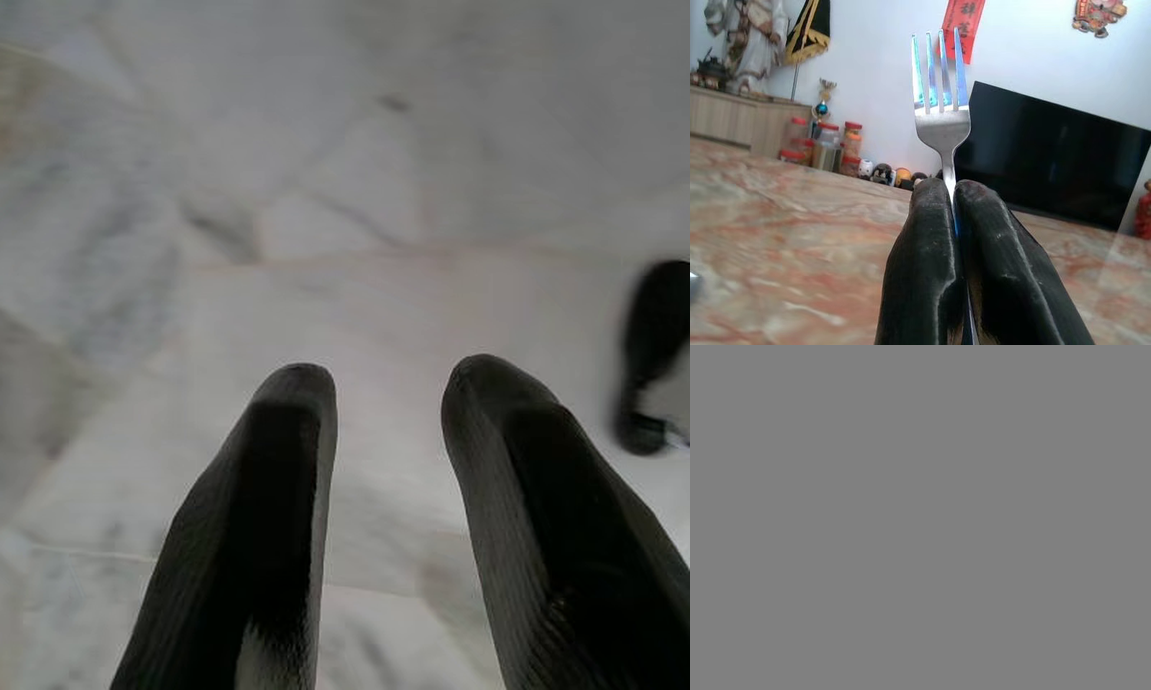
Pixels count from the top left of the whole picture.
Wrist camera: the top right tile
distant one of the silver fork at column 942, row 128, the spot at pixel column 724, row 13: The spot at pixel column 724, row 13.
range to the spot at pixel column 787, row 329: 11.8 inches.
Distance (the spot at pixel column 746, row 16, the spot at pixel column 1140, row 299): 66.2 inches.
the silver fork at column 942, row 128 distance from the spot at pixel column 729, row 112: 45.8 inches.
the spot at pixel column 1140, row 293 range from camera: 23.8 inches.
the spot at pixel column 1140, row 299 depth: 22.7 inches.
shallower of the spot at pixel column 729, row 112 and the spot at pixel column 746, row 16: The spot at pixel column 729, row 112.
